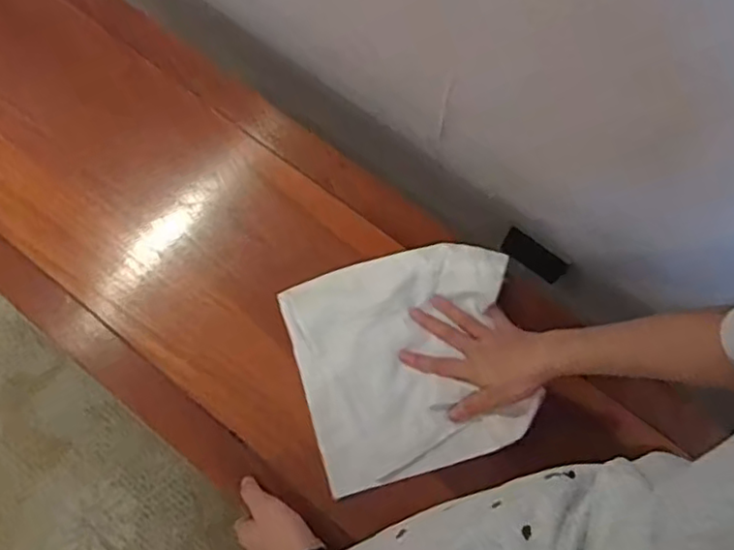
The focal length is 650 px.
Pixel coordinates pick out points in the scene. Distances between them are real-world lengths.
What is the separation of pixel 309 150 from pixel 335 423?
317mm

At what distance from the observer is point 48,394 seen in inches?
44.72

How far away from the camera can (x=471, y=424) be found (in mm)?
671

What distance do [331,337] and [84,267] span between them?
0.969 ft

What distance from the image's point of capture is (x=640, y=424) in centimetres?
67.5

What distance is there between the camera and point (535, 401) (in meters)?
0.653

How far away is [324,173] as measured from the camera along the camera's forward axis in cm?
75.8

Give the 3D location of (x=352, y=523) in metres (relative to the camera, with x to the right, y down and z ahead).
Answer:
(-0.014, 0.251, 0.652)

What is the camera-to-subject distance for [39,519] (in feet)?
3.536

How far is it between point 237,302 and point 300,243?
0.099 meters

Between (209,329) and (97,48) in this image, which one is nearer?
(209,329)

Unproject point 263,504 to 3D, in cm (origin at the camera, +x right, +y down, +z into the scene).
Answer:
(-9.7, 21.6, 60.7)

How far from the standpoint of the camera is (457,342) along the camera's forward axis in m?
0.693

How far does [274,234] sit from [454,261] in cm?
21.0

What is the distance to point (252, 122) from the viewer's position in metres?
0.780

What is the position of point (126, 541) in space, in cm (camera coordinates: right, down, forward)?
(-39.6, 44.0, 106.4)

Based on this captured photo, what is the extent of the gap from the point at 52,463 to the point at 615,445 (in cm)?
92.3

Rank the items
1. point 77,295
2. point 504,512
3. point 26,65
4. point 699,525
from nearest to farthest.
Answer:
point 699,525 < point 504,512 < point 77,295 < point 26,65

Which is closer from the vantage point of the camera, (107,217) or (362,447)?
(362,447)

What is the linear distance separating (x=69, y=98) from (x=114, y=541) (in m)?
0.711

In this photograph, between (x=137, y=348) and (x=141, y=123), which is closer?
(x=137, y=348)

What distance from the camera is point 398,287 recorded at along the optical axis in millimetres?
709

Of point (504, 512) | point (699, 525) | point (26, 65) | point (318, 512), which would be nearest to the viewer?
point (699, 525)
